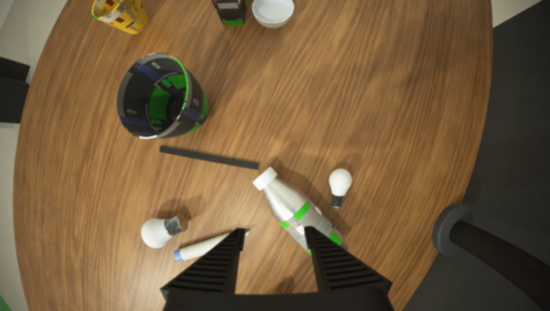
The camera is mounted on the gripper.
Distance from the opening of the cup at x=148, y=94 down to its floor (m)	0.107
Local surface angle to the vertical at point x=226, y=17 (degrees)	0
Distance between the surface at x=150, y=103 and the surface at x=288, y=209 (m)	0.218
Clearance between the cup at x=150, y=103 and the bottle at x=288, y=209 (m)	0.096
